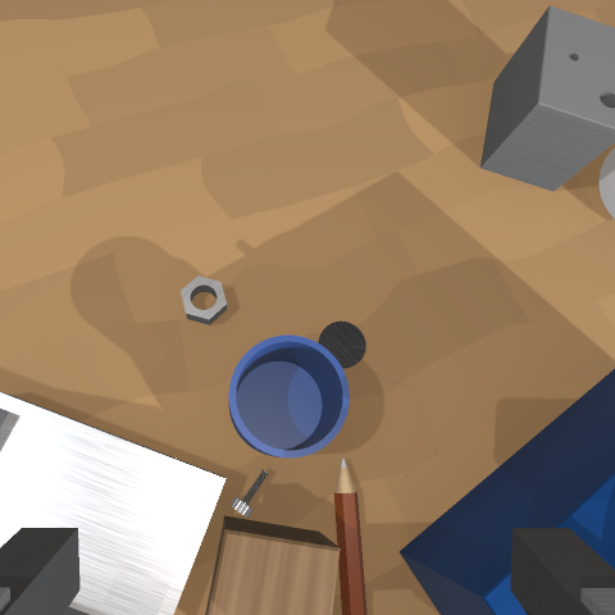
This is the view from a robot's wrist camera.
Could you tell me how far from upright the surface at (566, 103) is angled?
90 deg
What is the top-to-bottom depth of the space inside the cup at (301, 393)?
1.5 inches
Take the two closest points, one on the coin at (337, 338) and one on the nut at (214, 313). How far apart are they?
1.9 inches
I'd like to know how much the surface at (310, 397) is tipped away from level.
0 deg
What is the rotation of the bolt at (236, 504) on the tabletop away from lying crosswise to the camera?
56 deg
